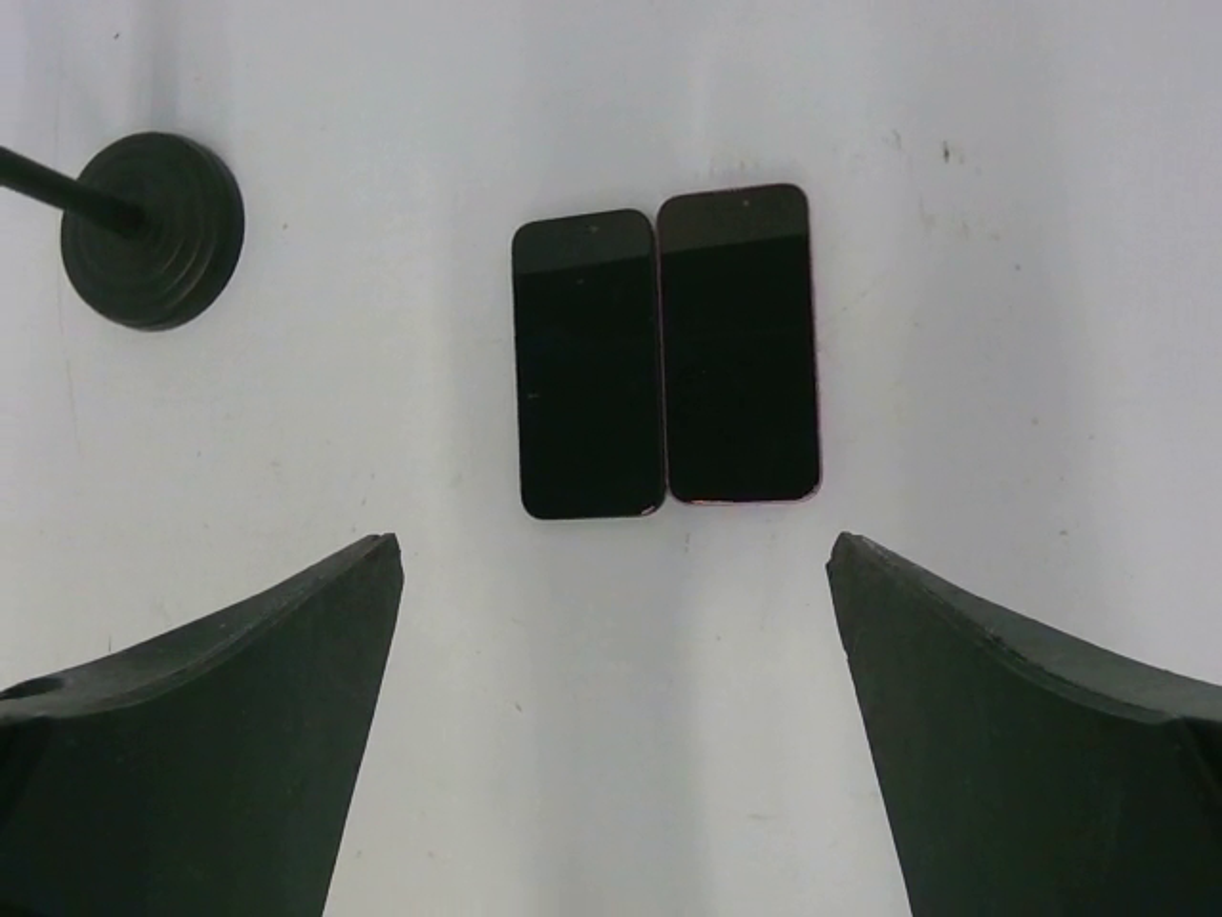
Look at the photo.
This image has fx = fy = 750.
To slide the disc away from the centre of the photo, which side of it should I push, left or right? right
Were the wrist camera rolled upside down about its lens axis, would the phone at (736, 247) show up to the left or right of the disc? left
